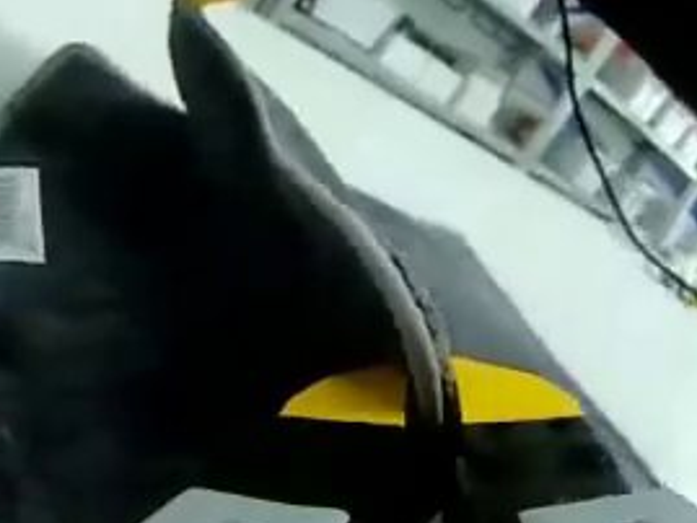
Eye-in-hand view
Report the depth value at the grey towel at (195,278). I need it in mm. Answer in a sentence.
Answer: The grey towel at (195,278) is at a depth of 226 mm.
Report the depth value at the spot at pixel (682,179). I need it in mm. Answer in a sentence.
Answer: The spot at pixel (682,179) is at a depth of 3883 mm.
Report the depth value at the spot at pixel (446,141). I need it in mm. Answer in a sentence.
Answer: The spot at pixel (446,141) is at a depth of 1094 mm.
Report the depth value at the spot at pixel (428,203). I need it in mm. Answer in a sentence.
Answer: The spot at pixel (428,203) is at a depth of 593 mm.
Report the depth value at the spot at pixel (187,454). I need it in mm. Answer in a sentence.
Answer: The spot at pixel (187,454) is at a depth of 153 mm.
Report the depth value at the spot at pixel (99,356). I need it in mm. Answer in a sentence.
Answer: The spot at pixel (99,356) is at a depth of 162 mm.
